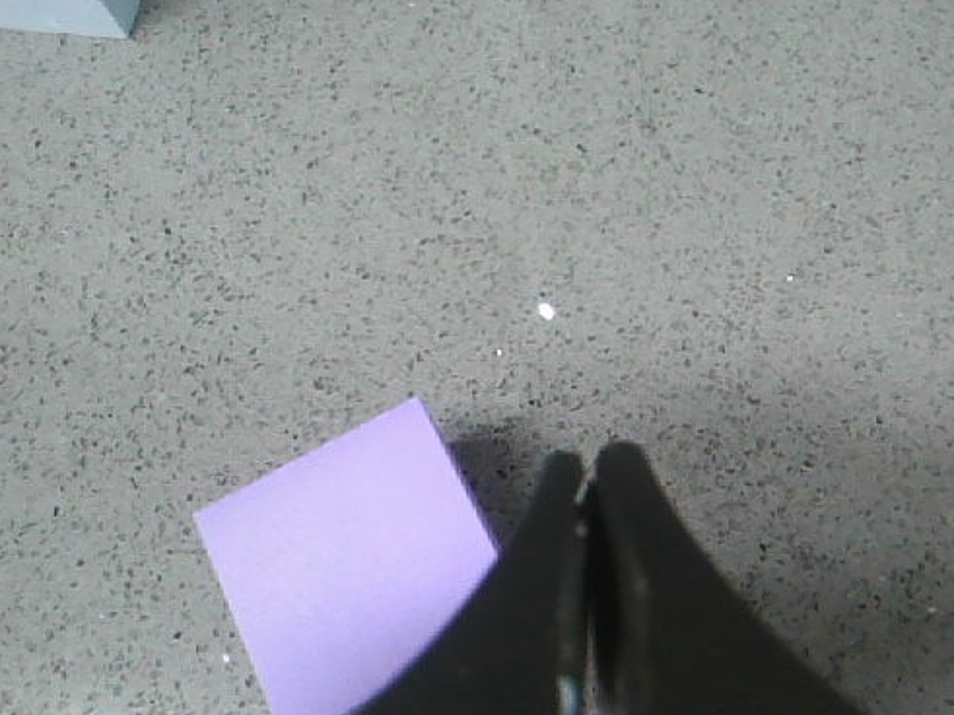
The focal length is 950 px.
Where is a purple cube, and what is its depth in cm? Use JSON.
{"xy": [350, 554], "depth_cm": 23.3}
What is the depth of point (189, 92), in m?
0.350
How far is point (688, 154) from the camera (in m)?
0.343
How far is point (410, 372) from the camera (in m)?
0.312
